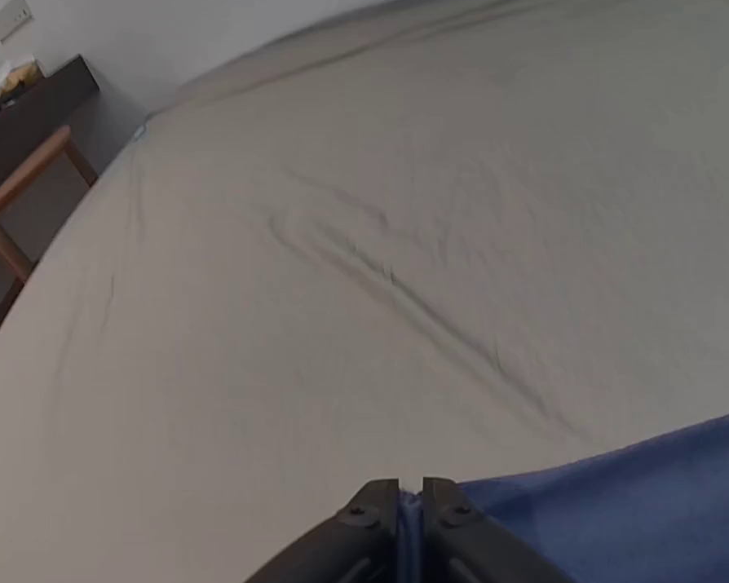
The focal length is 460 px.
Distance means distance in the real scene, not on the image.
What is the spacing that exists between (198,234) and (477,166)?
1.123 feet

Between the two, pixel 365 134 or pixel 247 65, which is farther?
pixel 247 65

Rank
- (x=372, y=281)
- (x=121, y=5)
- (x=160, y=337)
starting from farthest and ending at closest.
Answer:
(x=121, y=5) → (x=160, y=337) → (x=372, y=281)

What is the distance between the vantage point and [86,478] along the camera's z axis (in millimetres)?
347

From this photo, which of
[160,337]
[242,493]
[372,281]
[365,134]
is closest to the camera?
[242,493]

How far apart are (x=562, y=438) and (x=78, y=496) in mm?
391

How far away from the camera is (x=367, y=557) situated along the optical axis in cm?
7.9

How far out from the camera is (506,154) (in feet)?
1.51

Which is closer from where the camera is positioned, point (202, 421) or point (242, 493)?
point (242, 493)

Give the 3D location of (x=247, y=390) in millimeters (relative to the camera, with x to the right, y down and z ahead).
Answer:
(-94, 79, 357)

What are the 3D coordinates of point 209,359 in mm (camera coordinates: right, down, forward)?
(-138, 60, 396)

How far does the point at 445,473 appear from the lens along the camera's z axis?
262mm

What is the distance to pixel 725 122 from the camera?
38.9cm

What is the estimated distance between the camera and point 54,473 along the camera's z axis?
0.36m

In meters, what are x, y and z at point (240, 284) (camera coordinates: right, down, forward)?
(-0.124, -0.006, 0.455)

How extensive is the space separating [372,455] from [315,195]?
0.33 m

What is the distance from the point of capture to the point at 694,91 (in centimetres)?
44.3

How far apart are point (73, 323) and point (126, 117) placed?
3.543ft

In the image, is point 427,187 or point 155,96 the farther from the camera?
point 155,96

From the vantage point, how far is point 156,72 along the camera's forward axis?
1219mm

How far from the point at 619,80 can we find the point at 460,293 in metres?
0.41

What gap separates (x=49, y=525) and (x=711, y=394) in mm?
529

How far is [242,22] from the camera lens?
112.3 cm
